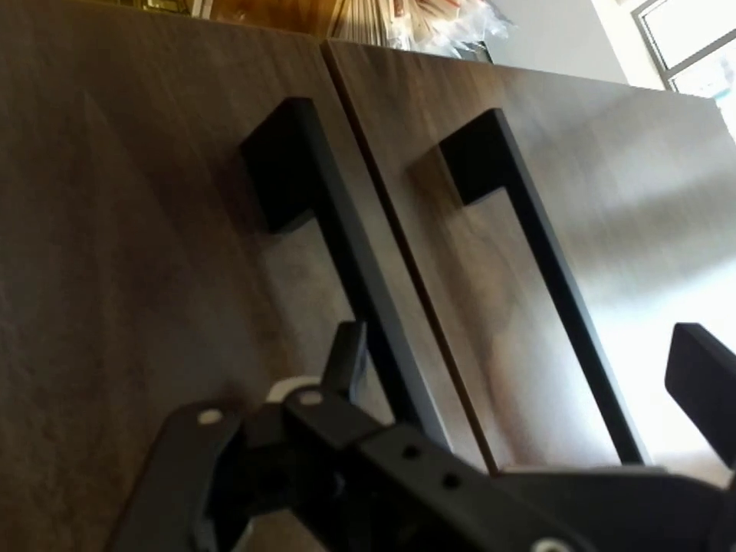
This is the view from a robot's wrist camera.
how far away is the wider matching wood door near (604,200) from pixel (413,433)
(Unit: millimetres) Tell me briefly.
About 306 mm apart.

Tell me the distance from the viewpoint to the wider matching wood door near (604,200). (Unit: millimetres) Tell me briefly.
354 mm or so.

what is distance between pixel (104,129) and pixel (218,124)
(Unit: millimetres) Tell me briefly.
36 mm

Of pixel (104,129) and pixel (218,124), which lies nearer to the camera? Tell me briefly.
Pixel (104,129), it seems.

Distance from camera to pixel (185,286): does it exceed 70 mm?
Yes.

How far does the camera sit from pixel (413,433) (millimetres)? Tell me briefly.
Close to 95 mm.

Which sits closer to the camera, pixel (598,256) or pixel (612,73), in this frame? Tell me briefly.
Pixel (598,256), I think.

